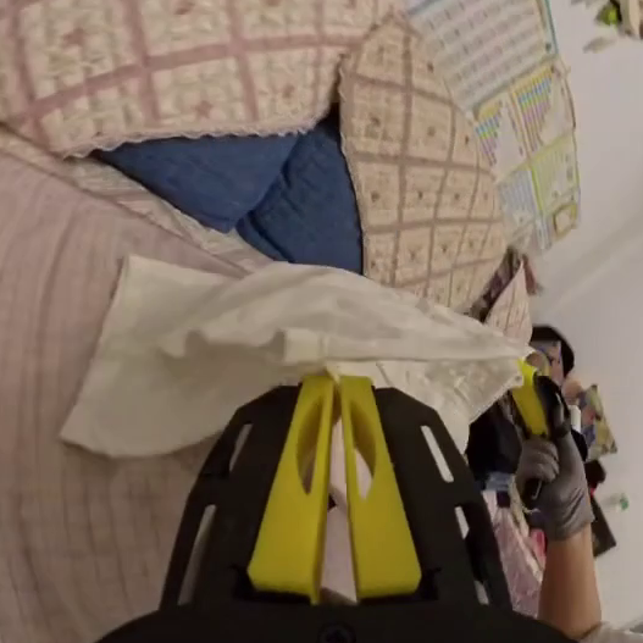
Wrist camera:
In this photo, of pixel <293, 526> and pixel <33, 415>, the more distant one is pixel <33, 415>.
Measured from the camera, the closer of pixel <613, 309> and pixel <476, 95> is pixel <476, 95>.
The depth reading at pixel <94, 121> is 39 centimeters.
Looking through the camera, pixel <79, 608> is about 14 centimeters away.
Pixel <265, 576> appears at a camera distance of 6 centimeters.
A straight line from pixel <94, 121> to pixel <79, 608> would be 56 centimeters long.
